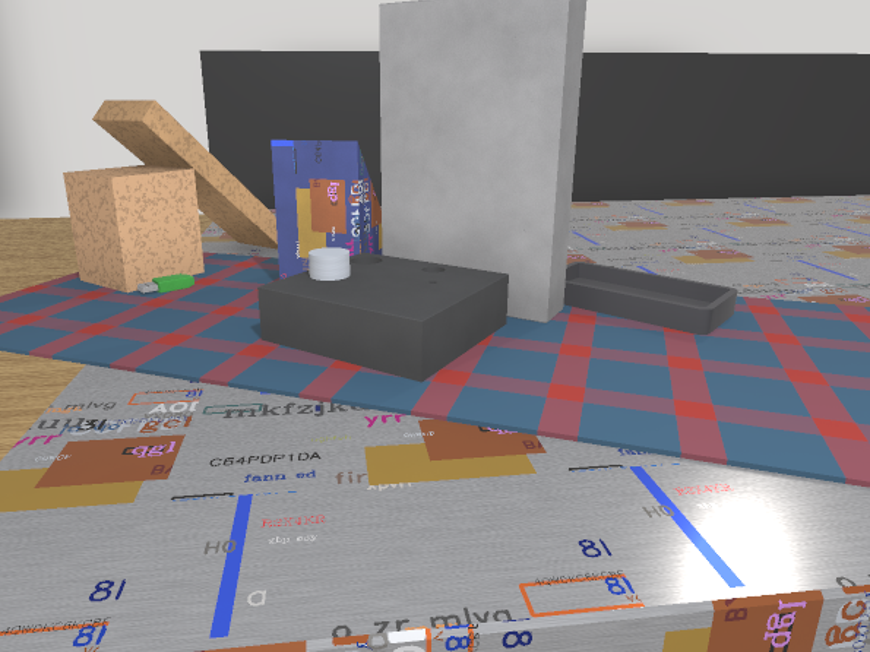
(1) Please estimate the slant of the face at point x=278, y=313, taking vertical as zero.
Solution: 0°
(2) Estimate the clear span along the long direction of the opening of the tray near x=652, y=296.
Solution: 4.5 inches
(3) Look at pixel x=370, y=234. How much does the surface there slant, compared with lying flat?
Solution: 90°
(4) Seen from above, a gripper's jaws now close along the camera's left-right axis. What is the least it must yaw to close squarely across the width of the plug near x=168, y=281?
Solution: 48°
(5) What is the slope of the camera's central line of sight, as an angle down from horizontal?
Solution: 20°
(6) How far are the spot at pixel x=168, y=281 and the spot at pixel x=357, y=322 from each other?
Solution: 8.4 inches
